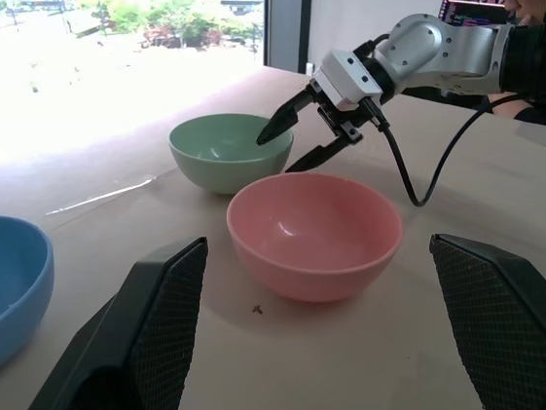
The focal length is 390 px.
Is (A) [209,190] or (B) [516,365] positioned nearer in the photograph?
(B) [516,365]

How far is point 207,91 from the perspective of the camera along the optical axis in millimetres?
764

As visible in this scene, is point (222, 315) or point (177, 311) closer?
point (177, 311)

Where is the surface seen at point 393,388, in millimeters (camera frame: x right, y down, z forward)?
(74, 113, 228)

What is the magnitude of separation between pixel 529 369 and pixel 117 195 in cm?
42.1

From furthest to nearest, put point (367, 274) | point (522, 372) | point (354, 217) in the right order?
point (354, 217), point (367, 274), point (522, 372)

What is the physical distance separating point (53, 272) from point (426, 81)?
0.348 m

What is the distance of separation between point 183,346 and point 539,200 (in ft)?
1.556

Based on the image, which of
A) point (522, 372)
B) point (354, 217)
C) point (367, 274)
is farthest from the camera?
point (354, 217)

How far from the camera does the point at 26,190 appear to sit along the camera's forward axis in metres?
0.432

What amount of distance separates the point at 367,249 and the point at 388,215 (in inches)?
1.30

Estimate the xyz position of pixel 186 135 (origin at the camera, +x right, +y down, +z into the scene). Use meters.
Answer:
(-0.097, -0.078, 0.437)

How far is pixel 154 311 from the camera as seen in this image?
67mm

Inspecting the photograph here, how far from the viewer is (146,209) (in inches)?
15.65

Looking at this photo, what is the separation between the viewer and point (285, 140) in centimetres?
42.1

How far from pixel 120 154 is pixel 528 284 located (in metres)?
0.513

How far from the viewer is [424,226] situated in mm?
376

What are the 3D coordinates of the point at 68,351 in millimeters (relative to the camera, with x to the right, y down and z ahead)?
(-33, 24, 61)

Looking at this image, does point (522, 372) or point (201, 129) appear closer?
point (522, 372)

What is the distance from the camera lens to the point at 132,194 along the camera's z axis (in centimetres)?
42.4

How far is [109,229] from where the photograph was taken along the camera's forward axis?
367 mm

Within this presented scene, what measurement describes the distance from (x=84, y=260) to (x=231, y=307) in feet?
0.460

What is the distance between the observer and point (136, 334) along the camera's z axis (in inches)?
2.41
